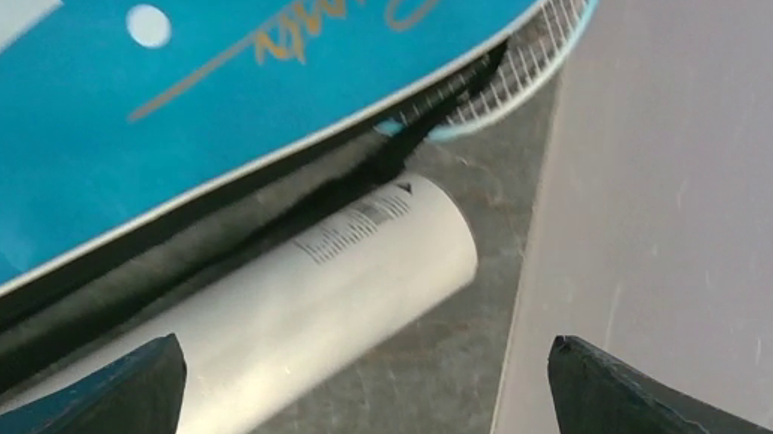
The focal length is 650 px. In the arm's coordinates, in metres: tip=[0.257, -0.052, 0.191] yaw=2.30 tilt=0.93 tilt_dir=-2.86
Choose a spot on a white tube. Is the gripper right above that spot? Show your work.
White tube: pixel (284, 322)
Going straight down, the gripper lands at: (193, 290)
Offset right in the image ≈ 0.031 m
Offset up in the image ≈ -0.013 m
Image right, in the arm's axes = (cos(yaw), sin(yaw)) = (cos(2.30), sin(2.30)) = (-0.666, 0.746)
Image up, in the arm's axes = (-sin(yaw), cos(yaw)) = (-0.746, -0.666)
Move = offset right * image right + offset up * image up = 0.031 * (-0.666, 0.746) + (-0.013) * (-0.746, -0.666) = (-0.011, 0.032) m
New position = tip + move = (0.257, -0.052) + (-0.011, 0.032) = (0.246, -0.020) m
Length of the move = sqrt((-0.011)^2 + 0.032^2) = 0.034 m
Lined up (within 0.02 m)? 0.034 >= 0.02, so no
